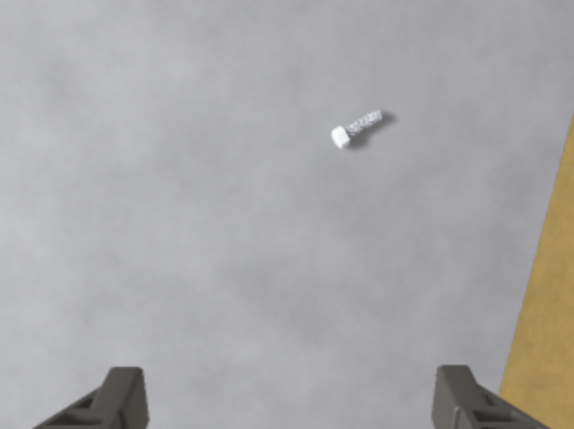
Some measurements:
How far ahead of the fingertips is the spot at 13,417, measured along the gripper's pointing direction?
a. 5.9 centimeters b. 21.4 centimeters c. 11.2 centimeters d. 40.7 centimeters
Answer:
b.
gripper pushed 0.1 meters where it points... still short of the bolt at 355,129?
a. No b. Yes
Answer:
b.
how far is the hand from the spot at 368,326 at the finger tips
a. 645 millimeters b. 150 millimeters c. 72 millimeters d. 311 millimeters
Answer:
d.
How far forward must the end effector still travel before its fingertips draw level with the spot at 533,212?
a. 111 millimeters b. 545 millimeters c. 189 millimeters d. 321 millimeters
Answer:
d.
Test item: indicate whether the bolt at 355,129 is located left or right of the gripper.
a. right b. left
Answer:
a.
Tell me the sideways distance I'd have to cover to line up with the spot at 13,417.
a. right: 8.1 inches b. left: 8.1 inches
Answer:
b.
